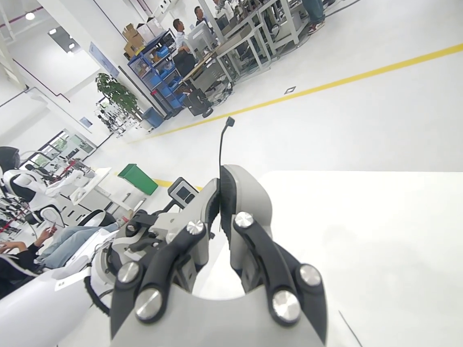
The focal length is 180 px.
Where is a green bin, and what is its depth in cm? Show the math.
Position in the image: (132, 173)
Edges: (124, 168), (155, 188)
Size in pixels = √((155 - 124)² + (188 - 168)²) = 37 px
Actual size ≈ 48.4 cm
Distance from the camera = focal length · actual size / size in pixels = 180 · 48.4 / 37 = 235.5 cm
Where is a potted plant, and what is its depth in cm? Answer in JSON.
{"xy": [108, 85], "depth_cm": 457.9}
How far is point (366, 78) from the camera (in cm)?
165.1
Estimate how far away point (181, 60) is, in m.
3.75
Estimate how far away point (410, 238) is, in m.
0.29
